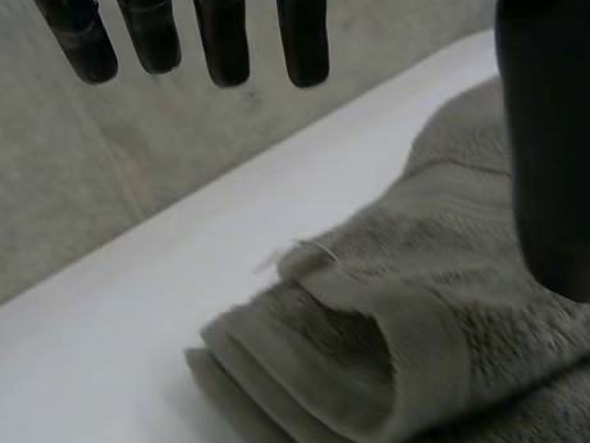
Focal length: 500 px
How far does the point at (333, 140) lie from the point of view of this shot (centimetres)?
61.5
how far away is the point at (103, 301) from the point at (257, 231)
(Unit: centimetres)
14.7
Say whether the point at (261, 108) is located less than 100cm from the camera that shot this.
yes
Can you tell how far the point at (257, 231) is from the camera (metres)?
0.437
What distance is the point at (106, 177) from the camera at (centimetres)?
61.5
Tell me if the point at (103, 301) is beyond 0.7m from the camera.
no
